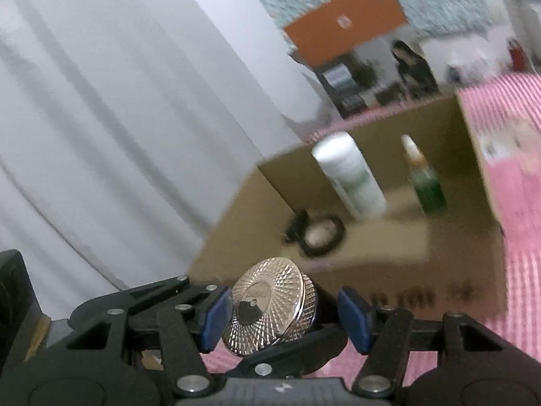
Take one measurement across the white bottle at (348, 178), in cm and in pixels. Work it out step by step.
Physical span: about 5.0 cm
Endpoints: (334, 188), (368, 166)
Apparent span = sqrt((368 - 334)^2 + (188 - 166)^2) = 40 px
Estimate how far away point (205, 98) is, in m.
1.469
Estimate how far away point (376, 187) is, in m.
0.380
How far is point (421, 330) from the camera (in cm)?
8.7
